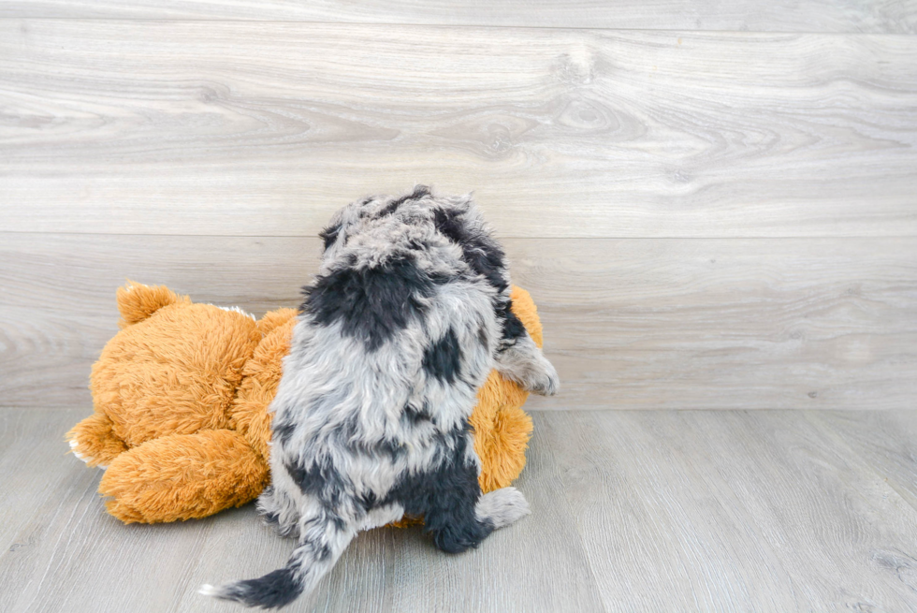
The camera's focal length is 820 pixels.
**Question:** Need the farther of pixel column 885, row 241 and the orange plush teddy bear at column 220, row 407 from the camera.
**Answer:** pixel column 885, row 241

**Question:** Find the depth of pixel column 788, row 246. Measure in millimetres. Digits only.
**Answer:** 893

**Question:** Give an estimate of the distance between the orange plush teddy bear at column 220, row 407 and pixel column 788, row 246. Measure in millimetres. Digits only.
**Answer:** 613

